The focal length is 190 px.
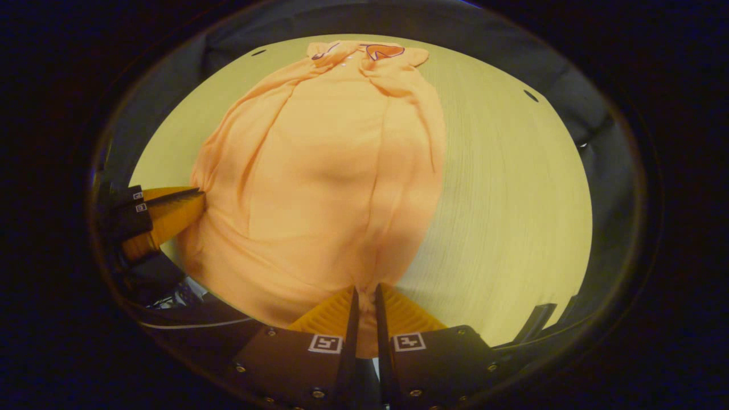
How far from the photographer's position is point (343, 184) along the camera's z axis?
0.148m

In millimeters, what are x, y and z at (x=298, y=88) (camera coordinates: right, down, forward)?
(-89, -182, 180)

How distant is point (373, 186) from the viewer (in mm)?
148

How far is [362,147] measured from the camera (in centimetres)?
15.6

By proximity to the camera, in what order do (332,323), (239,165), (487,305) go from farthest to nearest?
(239,165), (487,305), (332,323)

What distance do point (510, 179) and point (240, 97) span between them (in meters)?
0.412

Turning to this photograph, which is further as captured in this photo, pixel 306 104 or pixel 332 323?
pixel 306 104

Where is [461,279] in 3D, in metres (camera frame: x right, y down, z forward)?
(0.083, 0.069, 0.132)

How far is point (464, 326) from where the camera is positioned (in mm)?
63

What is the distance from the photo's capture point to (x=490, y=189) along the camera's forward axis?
153mm

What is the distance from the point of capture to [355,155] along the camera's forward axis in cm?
15.4

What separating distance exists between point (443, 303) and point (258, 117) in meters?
0.292

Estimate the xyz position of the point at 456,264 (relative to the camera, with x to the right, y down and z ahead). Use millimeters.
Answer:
(77, 53, 135)

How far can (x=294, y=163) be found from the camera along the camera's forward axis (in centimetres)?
15.2

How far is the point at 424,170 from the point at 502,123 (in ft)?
0.607

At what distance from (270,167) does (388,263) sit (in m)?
0.142

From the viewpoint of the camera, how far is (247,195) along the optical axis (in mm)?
146

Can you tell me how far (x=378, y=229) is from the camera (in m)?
0.140

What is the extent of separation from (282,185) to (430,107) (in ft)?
0.614

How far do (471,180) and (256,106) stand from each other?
0.891 ft

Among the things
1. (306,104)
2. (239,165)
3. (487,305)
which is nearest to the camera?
(487,305)

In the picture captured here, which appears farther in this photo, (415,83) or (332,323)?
(415,83)

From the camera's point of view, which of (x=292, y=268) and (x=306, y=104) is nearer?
(x=292, y=268)
